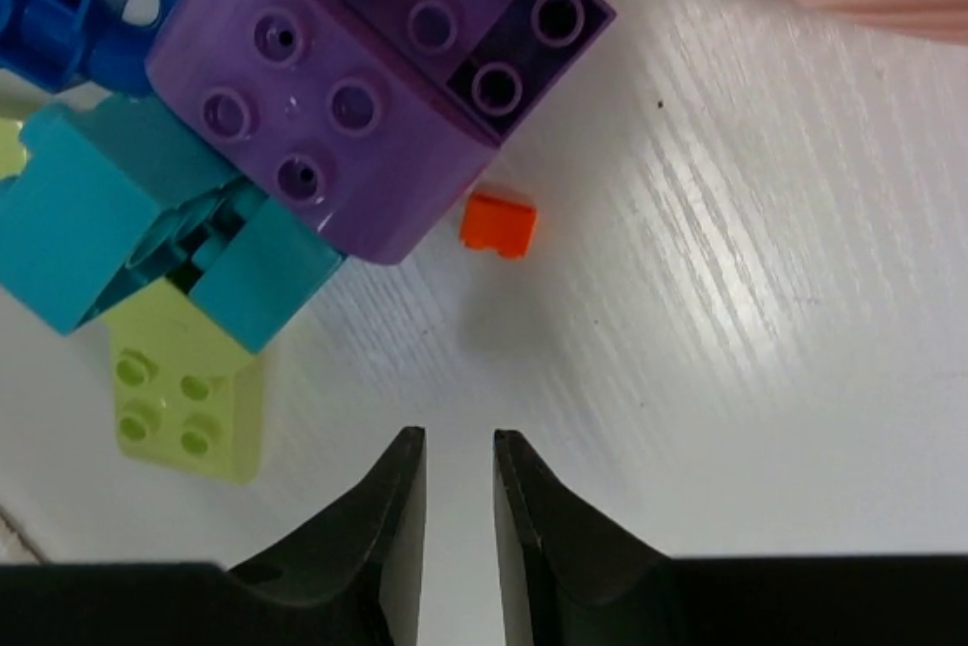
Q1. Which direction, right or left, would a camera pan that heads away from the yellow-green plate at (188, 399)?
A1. Right

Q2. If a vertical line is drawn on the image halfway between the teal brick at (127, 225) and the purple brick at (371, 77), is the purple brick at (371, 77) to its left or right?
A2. Right

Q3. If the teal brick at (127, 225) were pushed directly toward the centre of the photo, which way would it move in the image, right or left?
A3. Right

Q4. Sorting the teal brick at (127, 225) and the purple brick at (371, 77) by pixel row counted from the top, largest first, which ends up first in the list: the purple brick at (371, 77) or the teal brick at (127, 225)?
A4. The teal brick

